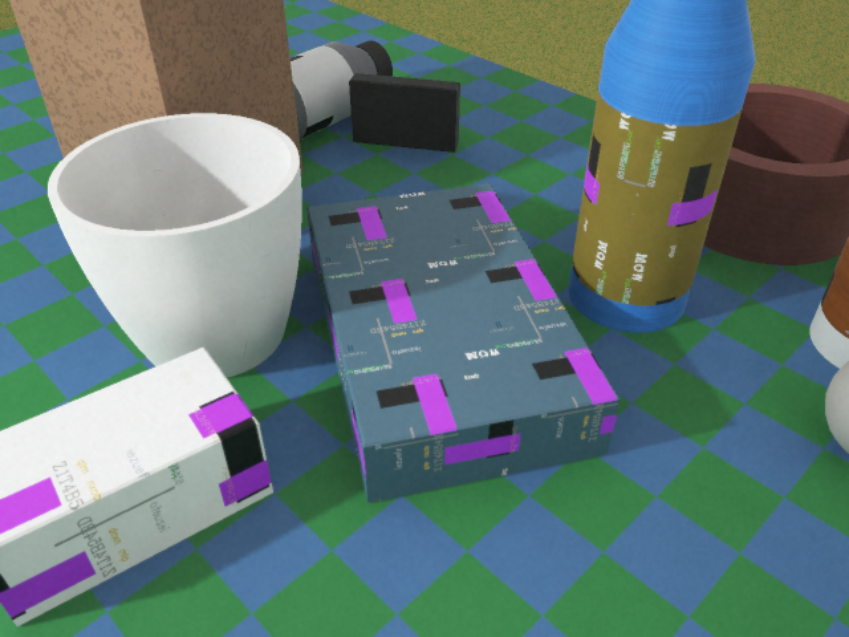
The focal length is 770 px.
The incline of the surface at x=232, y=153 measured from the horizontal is 85°.
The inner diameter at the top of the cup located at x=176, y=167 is 8.2 cm.
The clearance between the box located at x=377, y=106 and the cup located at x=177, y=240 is 13.7 cm.
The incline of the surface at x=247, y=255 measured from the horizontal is 85°.
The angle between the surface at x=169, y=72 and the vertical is 0°.
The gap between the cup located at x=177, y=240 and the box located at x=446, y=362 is 0.9 cm.
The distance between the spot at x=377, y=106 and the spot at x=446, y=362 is 22.2 cm.
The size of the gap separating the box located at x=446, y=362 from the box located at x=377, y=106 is 8.6 cm.
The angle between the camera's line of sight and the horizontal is 40°.
